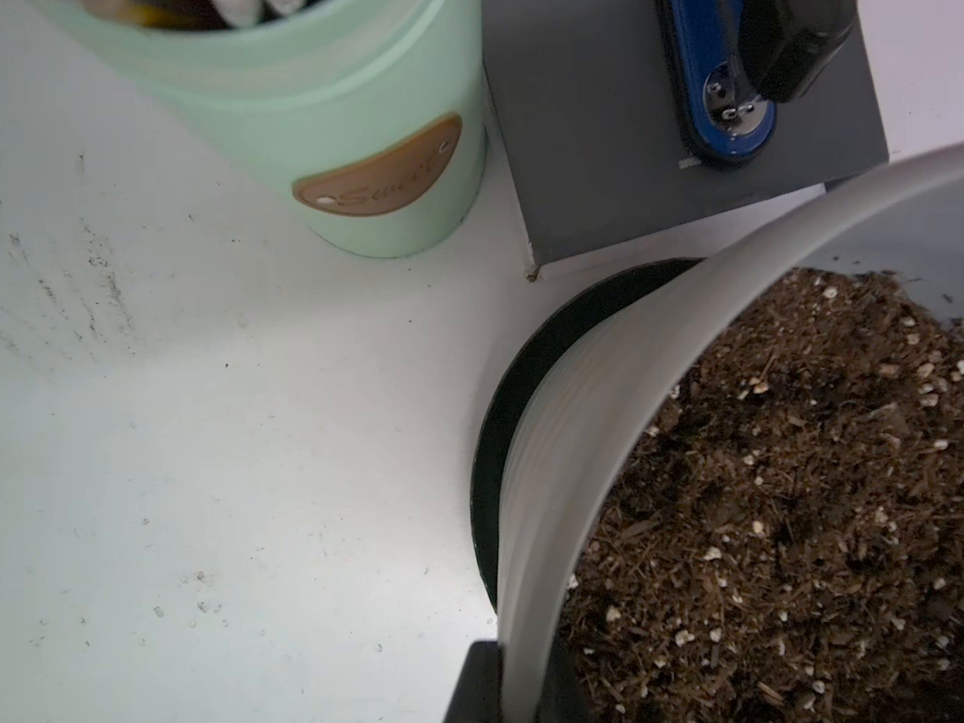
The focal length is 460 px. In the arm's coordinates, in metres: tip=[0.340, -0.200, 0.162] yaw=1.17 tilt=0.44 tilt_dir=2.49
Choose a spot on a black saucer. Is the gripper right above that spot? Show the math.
Black saucer: at (497, 436)
Spot straight below the gripper: (521, 663)
Offset right in the image: about 0.005 m (as if seen from straight overhead; perspective puts the point's pixel left of the landing spot)
Offset up in the image: about 0.027 m
Image right, in the arm's axes = (cos(yaw), sin(yaw)) = (cos(1.17), sin(1.17)) = (0.390, 0.921)
Image up, in the arm's axes = (-sin(yaw), cos(yaw)) = (-0.921, 0.390)
Move = offset right * image right + offset up * image up = 0.005 * (0.390, 0.921) + 0.027 * (-0.921, 0.390) = (-0.023, 0.015) m
Target = tip + move = (0.340, -0.200) + (-0.023, 0.015) = (0.317, -0.185) m
Distance to move = sqrt((-0.023)^2 + 0.015^2) = 0.027 m
Lined up (within 0.02 m)? 0.027 >= 0.02, so no
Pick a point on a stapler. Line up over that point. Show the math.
Stapler: at (726, 102)
Spot straight below the gripper: (521, 663)
Offset right in the image: about 0.098 m
Offset up in the image: about 0.162 m
Image right, in the arm's axes = (cos(yaw), sin(yaw)) = (cos(1.17), sin(1.17)) = (0.390, 0.921)
Image up, in the arm's axes = (-sin(yaw), cos(yaw)) = (-0.921, 0.390)
Move = offset right * image right + offset up * image up = 0.098 * (0.390, 0.921) + 0.162 * (-0.921, 0.390) = (-0.111, 0.153) m
Target = tip + move = (0.340, -0.200) + (-0.111, 0.153) = (0.229, -0.047) m
Distance to move = sqrt((-0.111)^2 + 0.153^2) = 0.189 m
Lined up to begin with (within 0.02 m)? 0.189 >= 0.02, so no
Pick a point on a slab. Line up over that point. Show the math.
Slab: at (590, 138)
Spot straight below the gripper: (521, 663)
Offset right in the image: about 0.043 m
Offset up in the image: about 0.152 m
Image right, in the arm's axes = (cos(yaw), sin(yaw)) = (cos(1.17), sin(1.17)) = (0.390, 0.921)
Image up, in the arm's axes = (-sin(yaw), cos(yaw)) = (-0.921, 0.390)
Move = offset right * image right + offset up * image up = 0.043 * (0.390, 0.921) + 0.152 * (-0.921, 0.390) = (-0.123, 0.099) m
Target = tip + move = (0.340, -0.200) + (-0.123, 0.099) = (0.217, -0.101) m
Distance to move = sqrt((-0.123)^2 + 0.099^2) = 0.158 m
Lined up to begin with (within 0.02 m)? 0.158 >= 0.02, so no
